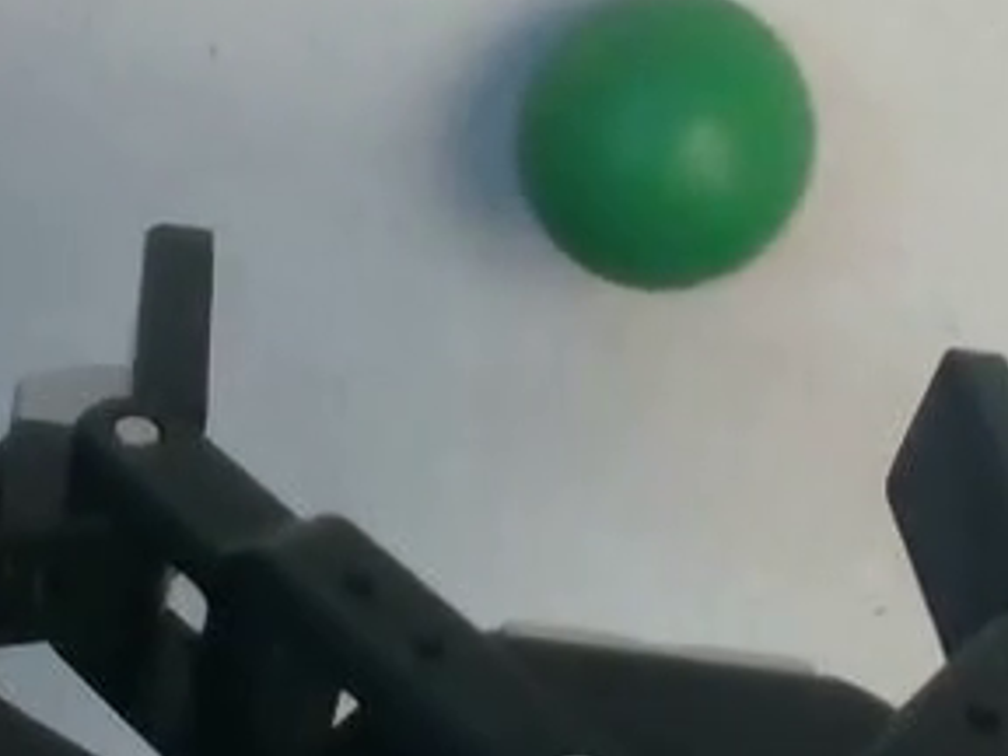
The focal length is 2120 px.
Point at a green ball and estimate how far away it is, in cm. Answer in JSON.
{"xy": [670, 113], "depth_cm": 29.9}
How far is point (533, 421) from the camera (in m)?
0.37
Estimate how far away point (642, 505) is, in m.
0.38
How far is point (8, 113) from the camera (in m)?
0.34
